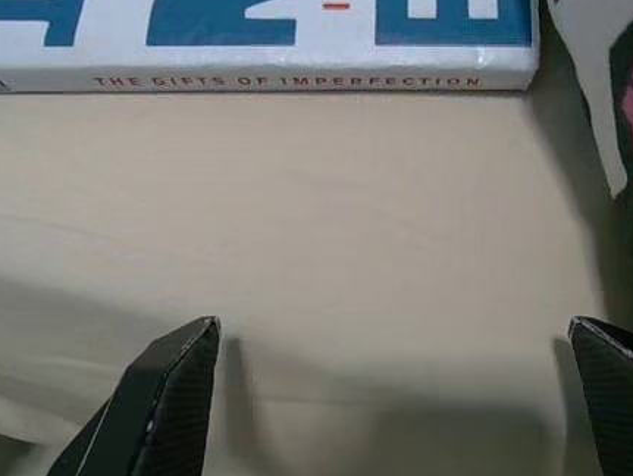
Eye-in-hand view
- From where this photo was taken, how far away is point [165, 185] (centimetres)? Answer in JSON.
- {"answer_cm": 14.6}
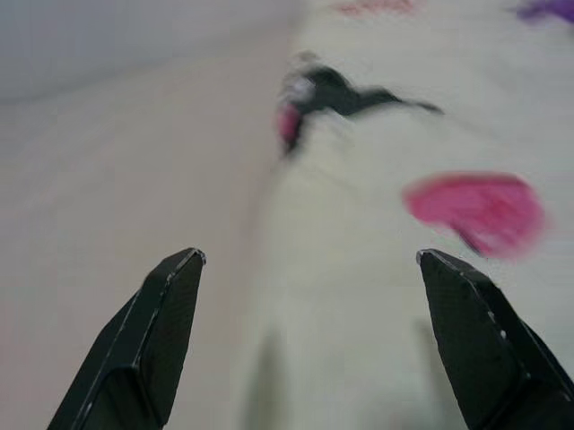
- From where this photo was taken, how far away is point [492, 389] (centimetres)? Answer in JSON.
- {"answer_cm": 7.3}
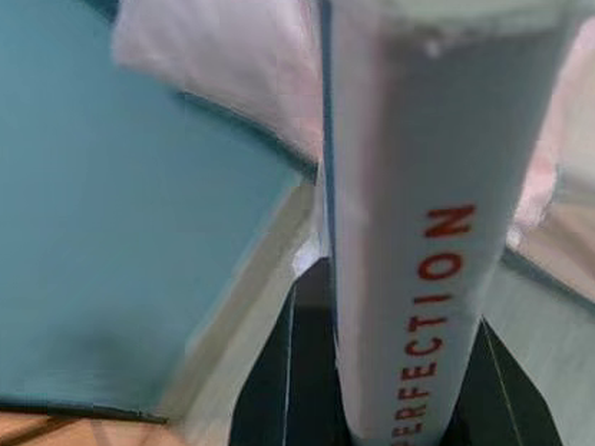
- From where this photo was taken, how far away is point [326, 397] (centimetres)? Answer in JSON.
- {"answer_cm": 6.8}
